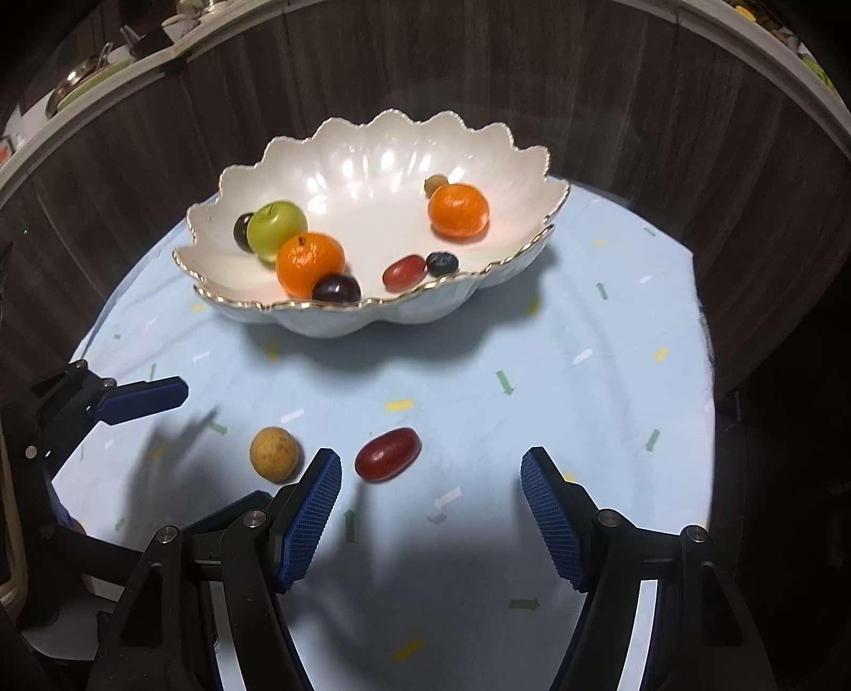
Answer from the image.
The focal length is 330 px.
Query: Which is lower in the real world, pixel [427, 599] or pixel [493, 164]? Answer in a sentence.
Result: Of pixel [427, 599] and pixel [493, 164], pixel [427, 599] is lower.
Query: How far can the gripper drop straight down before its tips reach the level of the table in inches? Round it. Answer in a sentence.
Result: The tool tip's height over the table is 1 inch.
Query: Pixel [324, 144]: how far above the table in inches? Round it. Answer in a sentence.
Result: Relative to the table, the height of pixel [324, 144] is 2 inches.
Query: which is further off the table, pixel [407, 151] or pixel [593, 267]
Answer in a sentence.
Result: The one that's higher is pixel [407, 151].
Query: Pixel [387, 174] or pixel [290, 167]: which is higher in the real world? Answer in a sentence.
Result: Of pixel [387, 174] and pixel [290, 167], pixel [290, 167] is higher.
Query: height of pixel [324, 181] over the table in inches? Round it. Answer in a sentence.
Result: Pixel [324, 181] is 1 inch above the table.
